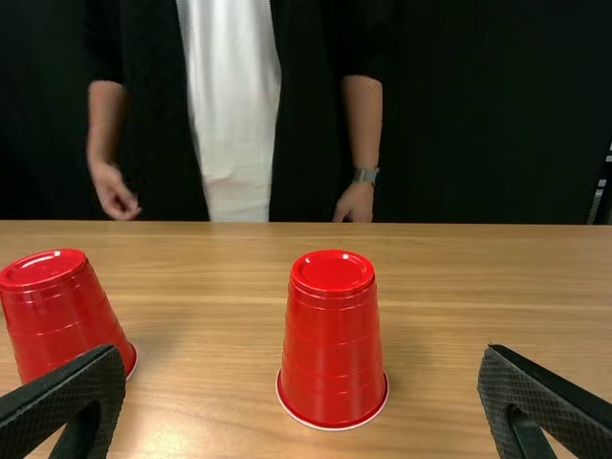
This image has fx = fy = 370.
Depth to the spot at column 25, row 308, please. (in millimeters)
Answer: The depth is 274 millimeters.
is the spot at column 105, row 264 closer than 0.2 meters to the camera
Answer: no
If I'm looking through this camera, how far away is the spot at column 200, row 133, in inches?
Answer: I'd say 24.1 inches.
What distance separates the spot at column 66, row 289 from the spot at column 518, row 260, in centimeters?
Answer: Approximately 52.3 centimeters.
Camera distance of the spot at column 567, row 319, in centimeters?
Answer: Its depth is about 38.5 centimeters.
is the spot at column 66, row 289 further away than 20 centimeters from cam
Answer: yes
